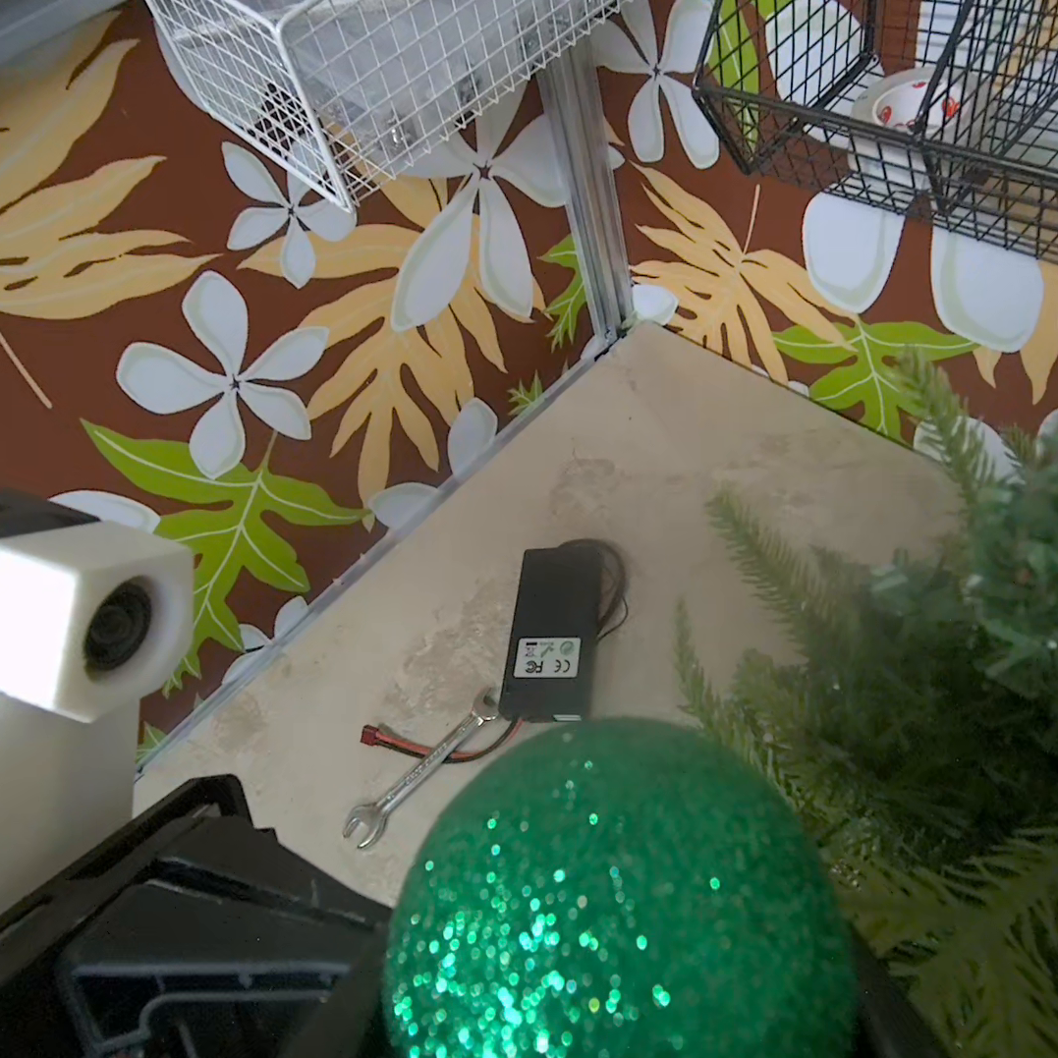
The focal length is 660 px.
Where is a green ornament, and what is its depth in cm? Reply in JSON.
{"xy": [624, 984], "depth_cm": 6.2}
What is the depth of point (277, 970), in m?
0.130
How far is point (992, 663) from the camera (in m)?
0.126
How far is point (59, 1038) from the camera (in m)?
0.125
